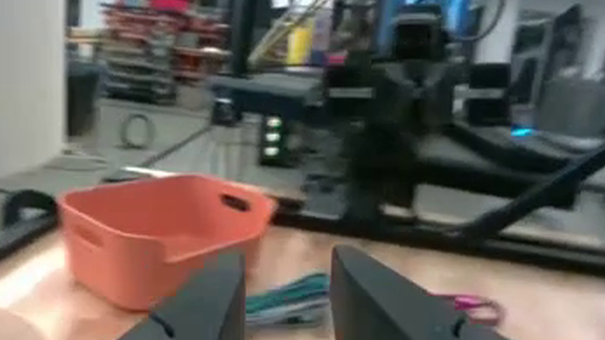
Prompt: Pick the nearer of the surface at (513, 272) and the surface at (328, 339).
Response: the surface at (328, 339)

Prompt: Depth estimate for the surface at (299, 232), please. A rough figure will do.
Response: 56 centimetres

Prompt: Estimate depth: the surface at (14, 262). A rough figure will do.
Response: 43 centimetres

Prompt: How far into the scene is the surface at (490, 337), counting from the camera? A rough figure will do.
Response: 7 centimetres

